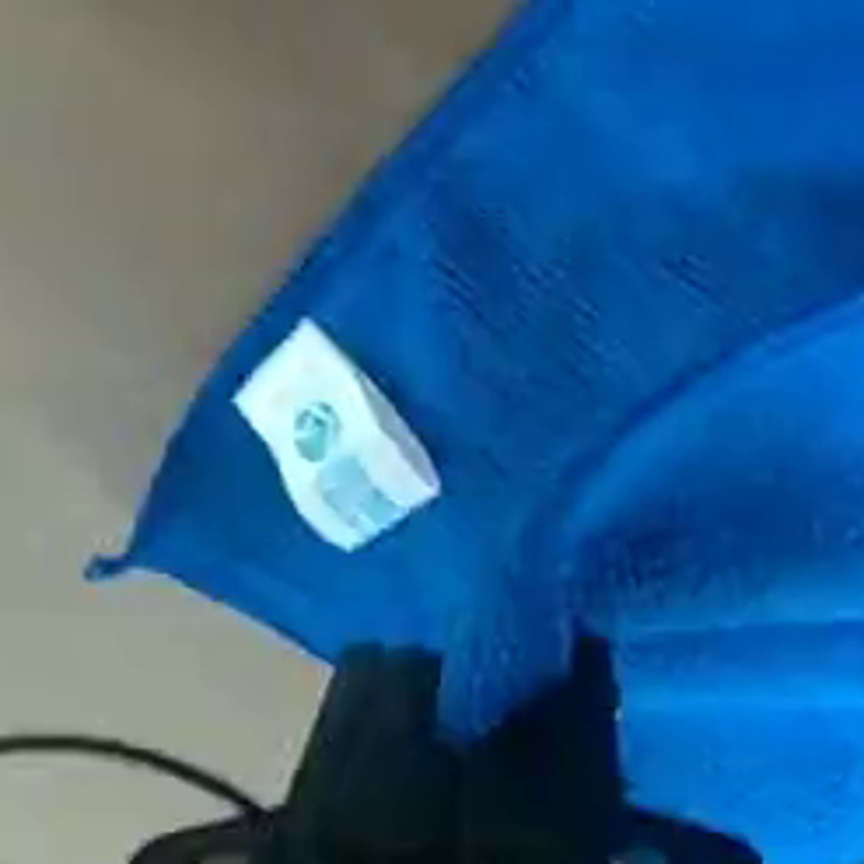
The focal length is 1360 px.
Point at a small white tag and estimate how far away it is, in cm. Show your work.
Location: (355, 466)
Edge pixels: (269, 358), (393, 523)
Apparent size = sqrt((393 - 269)^2 + (523 - 358)^2) = 206 px
Physical size: about 3.4 cm
Distance from the camera = focal length * physical size / apparent size = 1360 * 3.4 / 206 = 22.4 cm
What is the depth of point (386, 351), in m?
0.214
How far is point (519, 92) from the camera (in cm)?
19.3
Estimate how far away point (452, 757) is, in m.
0.124
